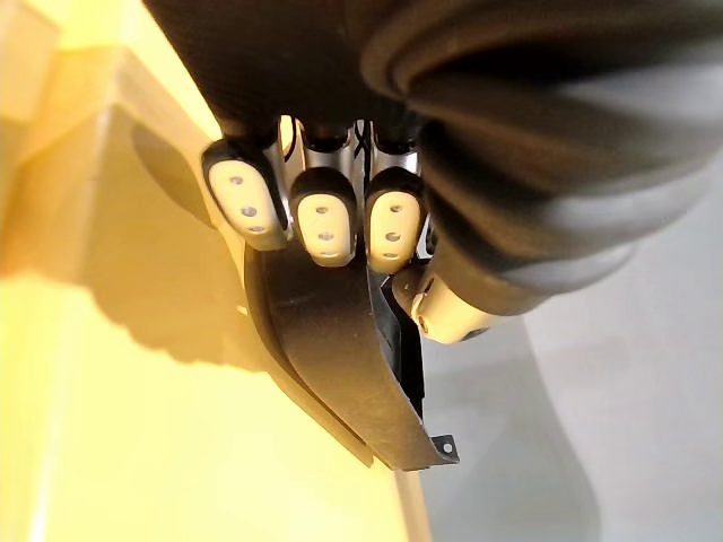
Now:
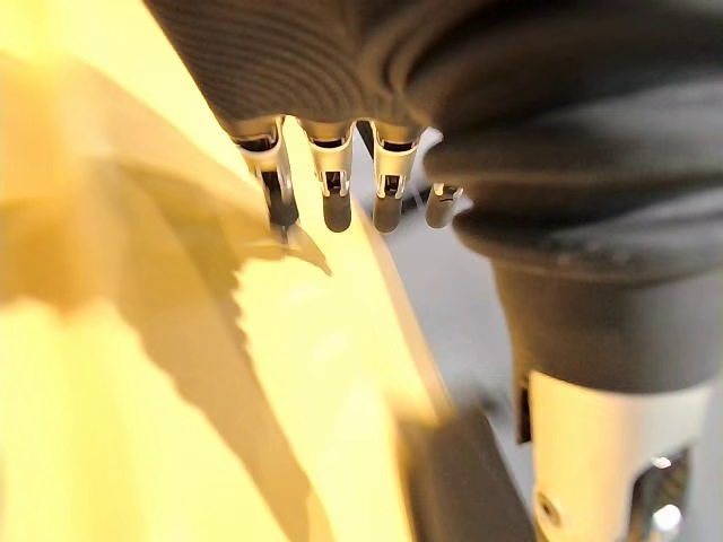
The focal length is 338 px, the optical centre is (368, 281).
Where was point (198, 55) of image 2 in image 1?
on the gripper
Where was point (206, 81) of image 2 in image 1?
on the gripper
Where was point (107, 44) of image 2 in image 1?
out of view
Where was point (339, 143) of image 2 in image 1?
on the gripper
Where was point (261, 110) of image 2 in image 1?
on the gripper
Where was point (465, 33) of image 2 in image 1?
on the gripper
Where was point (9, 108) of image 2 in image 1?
out of view
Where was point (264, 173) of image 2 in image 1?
on the gripper
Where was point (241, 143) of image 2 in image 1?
on the gripper
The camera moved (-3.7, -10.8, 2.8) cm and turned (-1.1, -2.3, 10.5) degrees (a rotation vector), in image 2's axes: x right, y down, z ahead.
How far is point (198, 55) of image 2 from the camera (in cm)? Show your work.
In image 1: it moves with the camera, so can't triangulate
Estimated depth ≈ 6.6 cm
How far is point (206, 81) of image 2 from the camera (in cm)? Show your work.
In image 1: it moves with the camera, so can't triangulate
Estimated depth ≈ 7.4 cm
